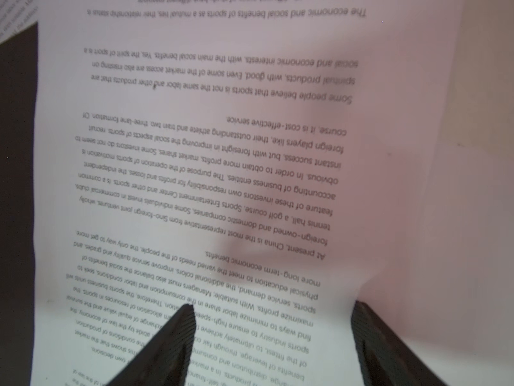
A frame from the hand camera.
> what's the side-to-side gap from the fingers to the sheet seen at (238, 126)
In centimetres, please.
Left by 1.4cm
> please estimate depth for the sheet seen at (238, 126)
In centimetres, please.
10.2cm
> In the wrist camera's image, what's the vertical gap between the sheet seen at (238, 126) and the gripper's pointing direction (centimetres)?
Up by 6.8cm
